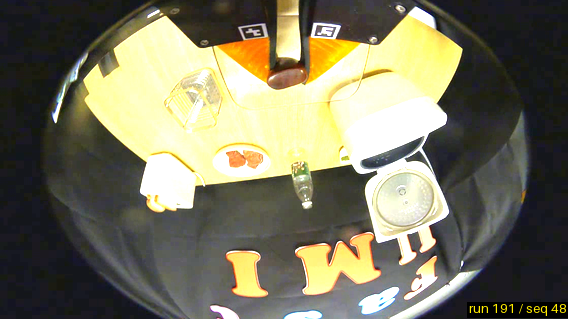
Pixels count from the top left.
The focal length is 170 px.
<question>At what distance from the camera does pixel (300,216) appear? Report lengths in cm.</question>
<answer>68.5cm.</answer>
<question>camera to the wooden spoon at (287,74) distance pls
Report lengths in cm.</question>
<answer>10.8cm.</answer>
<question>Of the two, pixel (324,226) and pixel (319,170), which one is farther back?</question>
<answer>Pixel (319,170).</answer>
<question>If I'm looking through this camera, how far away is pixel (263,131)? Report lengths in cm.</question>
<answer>46.5cm.</answer>
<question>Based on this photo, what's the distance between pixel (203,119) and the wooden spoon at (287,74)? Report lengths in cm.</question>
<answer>25.9cm.</answer>
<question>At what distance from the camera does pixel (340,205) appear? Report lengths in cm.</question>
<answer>69.7cm.</answer>
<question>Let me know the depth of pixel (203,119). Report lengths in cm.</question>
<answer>30.2cm.</answer>
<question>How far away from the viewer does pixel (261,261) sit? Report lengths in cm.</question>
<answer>57.7cm.</answer>
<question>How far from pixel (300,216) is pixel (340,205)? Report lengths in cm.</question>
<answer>19.4cm.</answer>
